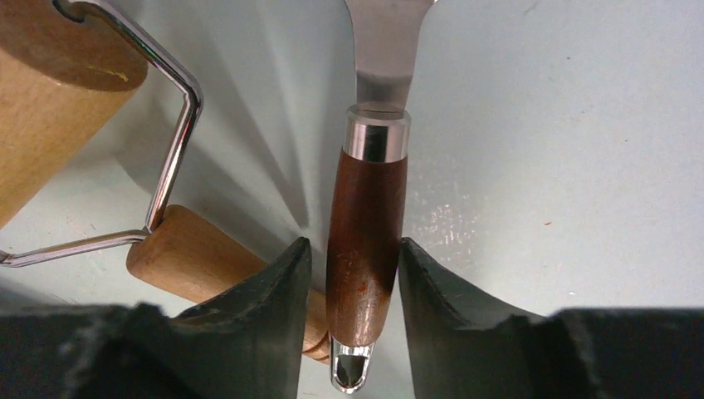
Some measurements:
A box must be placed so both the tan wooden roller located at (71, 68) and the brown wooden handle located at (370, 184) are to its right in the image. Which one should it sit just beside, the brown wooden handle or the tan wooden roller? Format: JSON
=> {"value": "the tan wooden roller"}
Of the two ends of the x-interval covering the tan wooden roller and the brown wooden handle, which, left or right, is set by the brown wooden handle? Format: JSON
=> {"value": "right"}
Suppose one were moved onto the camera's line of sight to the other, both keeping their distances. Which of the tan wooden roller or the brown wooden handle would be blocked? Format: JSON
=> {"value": "the brown wooden handle"}
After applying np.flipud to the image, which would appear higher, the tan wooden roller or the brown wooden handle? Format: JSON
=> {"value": "the brown wooden handle"}
